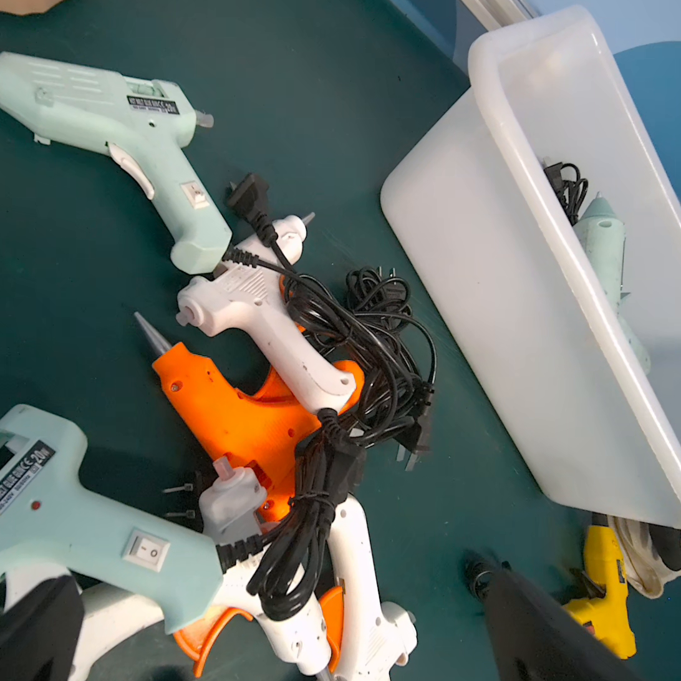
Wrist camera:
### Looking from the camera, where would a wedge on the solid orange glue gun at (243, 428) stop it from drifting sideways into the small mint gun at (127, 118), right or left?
left

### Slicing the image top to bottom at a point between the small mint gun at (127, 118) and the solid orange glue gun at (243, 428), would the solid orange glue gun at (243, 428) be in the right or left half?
right

